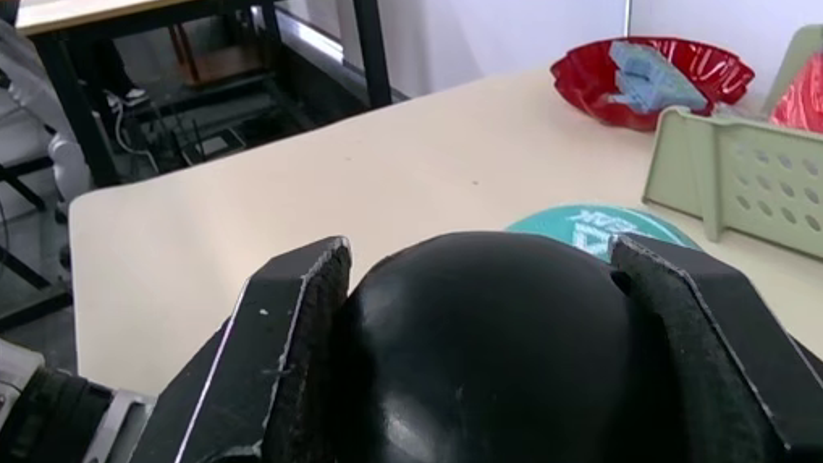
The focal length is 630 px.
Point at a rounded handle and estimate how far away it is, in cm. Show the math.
Position in the image: (490, 376)
Edges: (335, 420), (676, 420)
Apparent size = 676 - 335 = 341 px
Physical size ≈ 4.1 cm
Depth = focal length * physical size / apparent size = 630 * 4.1 / 341 = 7.6 cm
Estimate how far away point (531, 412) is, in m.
0.068
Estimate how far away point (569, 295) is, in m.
0.080
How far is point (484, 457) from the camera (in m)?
0.066
